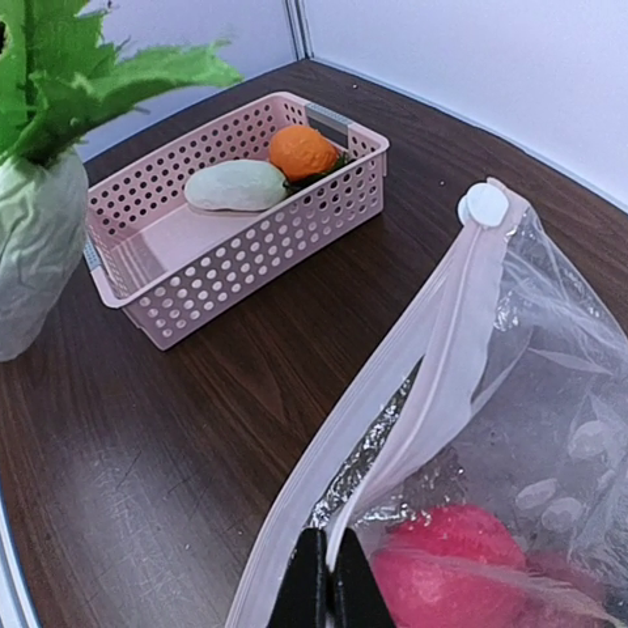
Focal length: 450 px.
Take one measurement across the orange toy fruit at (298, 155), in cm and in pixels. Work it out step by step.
True size ≈ 6.0 cm
Edges: (282, 172), (321, 133)
Size in pixels = √((321 - 282)² + (172 - 133)²) = 55 px
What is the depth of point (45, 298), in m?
0.11
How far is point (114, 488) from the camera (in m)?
0.31
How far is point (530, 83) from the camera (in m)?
0.47
